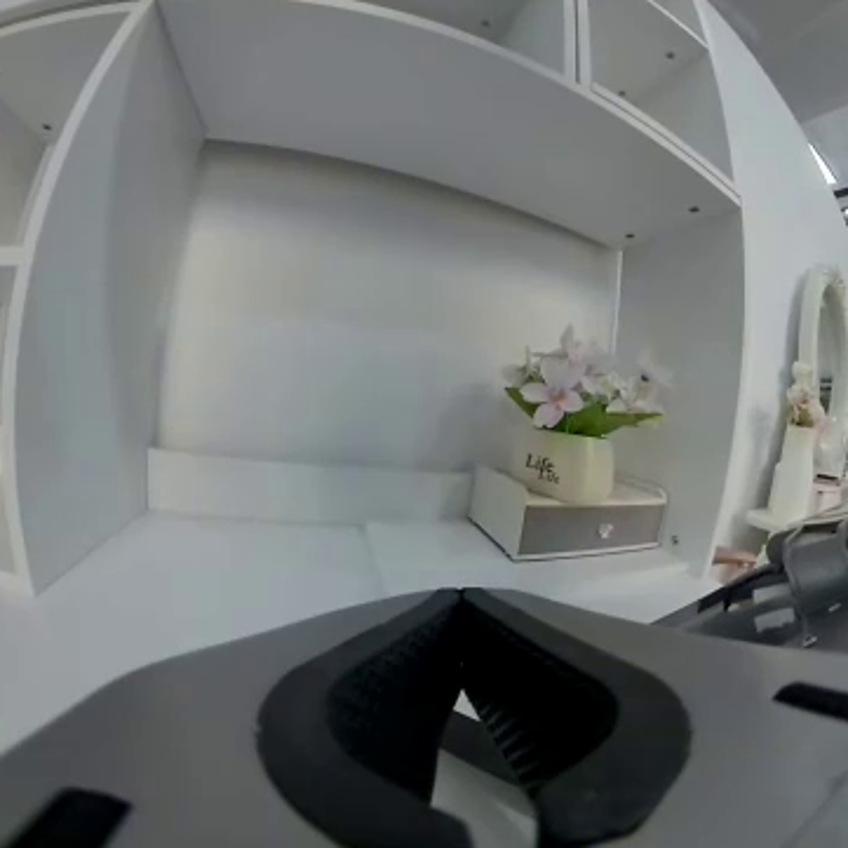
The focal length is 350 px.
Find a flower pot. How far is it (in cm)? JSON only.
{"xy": [567, 468], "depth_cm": 37.9}
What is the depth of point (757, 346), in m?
0.74
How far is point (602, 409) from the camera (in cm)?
38.2
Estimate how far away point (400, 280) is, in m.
0.47
